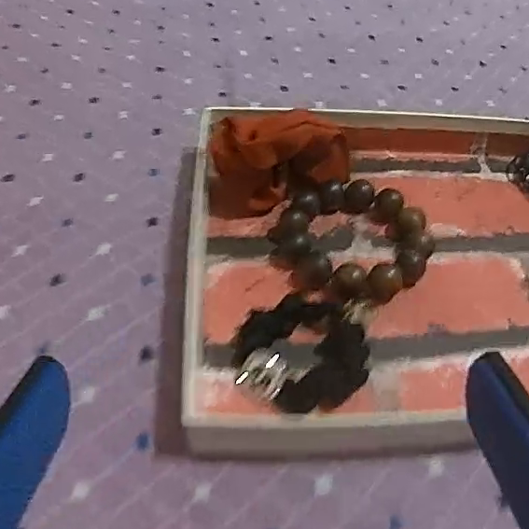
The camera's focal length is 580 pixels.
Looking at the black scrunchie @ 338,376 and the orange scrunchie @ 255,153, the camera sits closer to the black scrunchie.
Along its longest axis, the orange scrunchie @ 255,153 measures 92 mm.
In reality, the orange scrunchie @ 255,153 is 56 mm wide.
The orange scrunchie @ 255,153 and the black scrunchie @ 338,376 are 140 mm apart.
